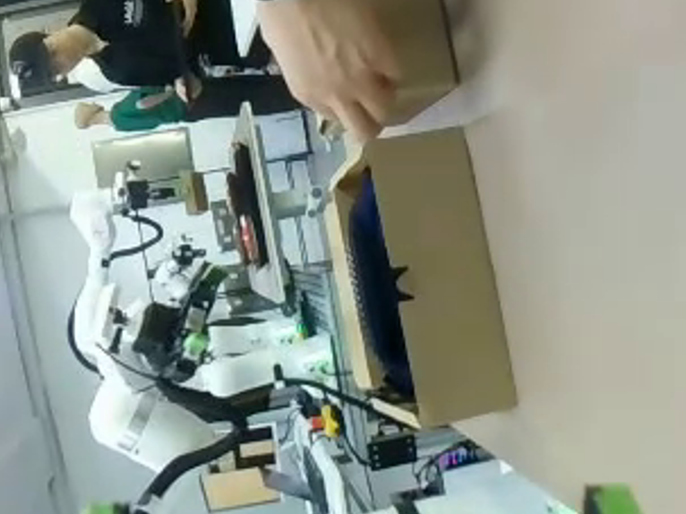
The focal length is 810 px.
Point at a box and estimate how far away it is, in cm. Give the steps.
Location: (431, 213)
Opposite edges: (388, 139), (439, 425)
Apparent size = sqrt((439 - 388)**2 + (425 - 139)**2) = 291 px
Real size ~ 23.4 cm
Distance from the camera = focal length * real size / apparent size = 810 * 23.4 / 291 = 65.1 cm
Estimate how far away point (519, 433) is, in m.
0.67
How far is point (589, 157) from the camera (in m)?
0.46
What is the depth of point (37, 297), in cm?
613.7
